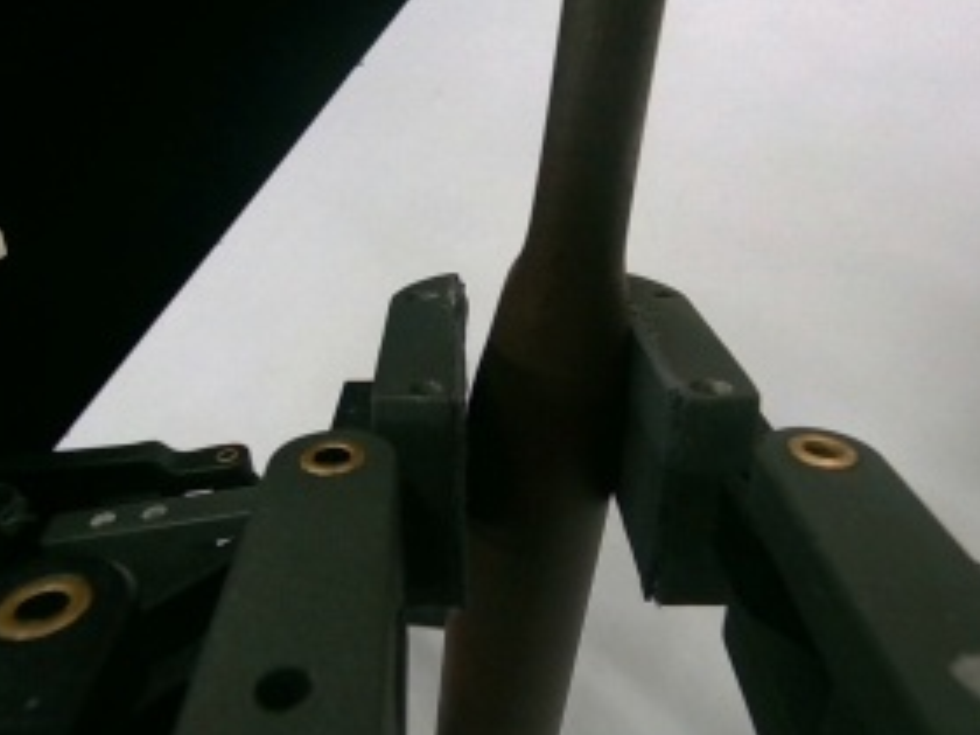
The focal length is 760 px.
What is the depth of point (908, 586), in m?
0.06
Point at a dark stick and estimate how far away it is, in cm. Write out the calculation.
Location: (547, 383)
Edge pixels: (487, 349), (619, 364)
Size in pixels = sqrt((619 - 487)**2 + (364 - 349)**2) = 133 px
Real size ~ 1.6 cm
Depth = focal length * real size / size in pixels = 760 * 1.6 / 133 = 9.1 cm
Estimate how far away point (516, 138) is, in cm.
31.7
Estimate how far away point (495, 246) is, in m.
0.29
